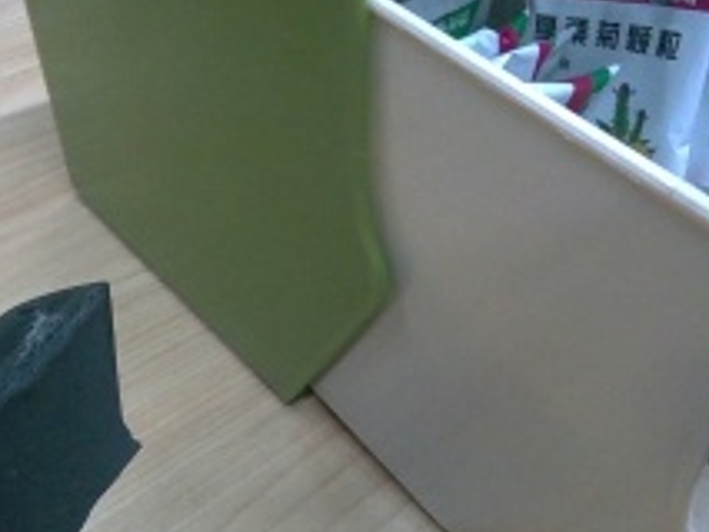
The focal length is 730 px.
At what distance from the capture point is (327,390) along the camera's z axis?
0.18 meters

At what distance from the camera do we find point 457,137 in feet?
0.31

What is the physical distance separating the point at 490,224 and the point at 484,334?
0.02 meters

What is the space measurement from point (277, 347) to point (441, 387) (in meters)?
0.06

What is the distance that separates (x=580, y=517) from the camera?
111mm

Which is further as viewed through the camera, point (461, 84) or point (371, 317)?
point (371, 317)

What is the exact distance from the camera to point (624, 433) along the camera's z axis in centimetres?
9.5

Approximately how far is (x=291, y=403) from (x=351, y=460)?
0.91 inches

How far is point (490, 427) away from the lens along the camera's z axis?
12.2cm

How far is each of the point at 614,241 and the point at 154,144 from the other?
5.07 inches

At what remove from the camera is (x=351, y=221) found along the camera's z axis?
129 millimetres

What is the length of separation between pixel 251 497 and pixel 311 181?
83mm

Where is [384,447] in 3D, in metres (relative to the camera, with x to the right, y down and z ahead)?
(0.007, 0.043, 0.171)

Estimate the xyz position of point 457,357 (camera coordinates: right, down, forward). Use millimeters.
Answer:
(17, 15, 120)

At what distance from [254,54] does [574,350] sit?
76 mm

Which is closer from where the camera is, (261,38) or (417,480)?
(261,38)

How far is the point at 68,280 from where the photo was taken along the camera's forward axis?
220mm

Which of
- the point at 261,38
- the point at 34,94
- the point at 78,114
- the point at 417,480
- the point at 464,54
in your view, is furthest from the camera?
the point at 34,94

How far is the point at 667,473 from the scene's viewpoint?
0.09 meters

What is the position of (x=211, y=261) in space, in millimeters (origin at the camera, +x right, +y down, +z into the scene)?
(-37, -1, 185)

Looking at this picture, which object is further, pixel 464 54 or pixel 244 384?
pixel 244 384

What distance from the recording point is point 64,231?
23.6 centimetres

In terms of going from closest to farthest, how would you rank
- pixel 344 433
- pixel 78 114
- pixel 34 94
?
pixel 344 433, pixel 78 114, pixel 34 94
